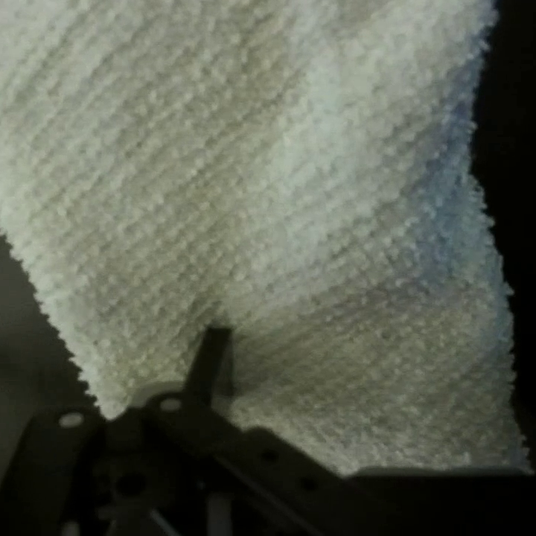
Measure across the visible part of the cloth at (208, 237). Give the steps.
Actual size ~ 12.1 cm
Edges: (6, 237), (492, 237)
Size in pixels = 492 - 6 = 486 px
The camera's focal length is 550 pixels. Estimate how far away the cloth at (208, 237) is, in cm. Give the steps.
Distance = focal length * actual size / size in pixels = 550 * 12.1 / 486 = 13.7 cm
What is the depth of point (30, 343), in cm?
16.3
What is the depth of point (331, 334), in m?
0.142
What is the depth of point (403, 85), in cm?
11.7
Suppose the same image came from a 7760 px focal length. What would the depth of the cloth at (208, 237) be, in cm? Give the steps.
Distance = focal length * actual size / size in pixels = 7760 * 12.1 / 486 = 193.2 cm
